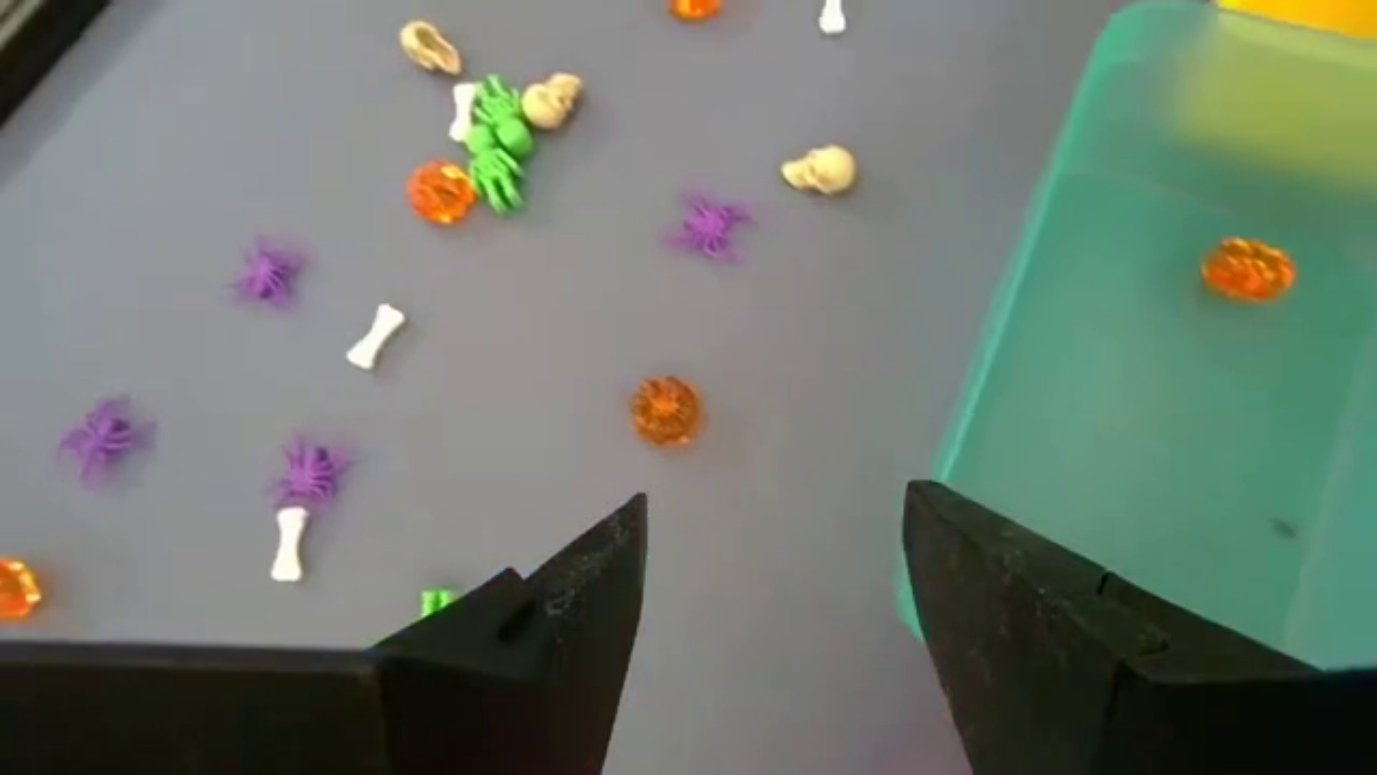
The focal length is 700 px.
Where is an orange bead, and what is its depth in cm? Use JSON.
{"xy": [437, 186], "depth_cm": 26.6}
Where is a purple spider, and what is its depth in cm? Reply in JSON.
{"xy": [704, 229], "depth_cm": 25.4}
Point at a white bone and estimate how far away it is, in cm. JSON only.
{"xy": [390, 319], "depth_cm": 25.8}
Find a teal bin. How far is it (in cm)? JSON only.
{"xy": [1165, 429], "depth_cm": 22.3}
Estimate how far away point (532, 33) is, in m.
0.29
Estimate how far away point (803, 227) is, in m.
0.25
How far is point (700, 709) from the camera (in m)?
0.22
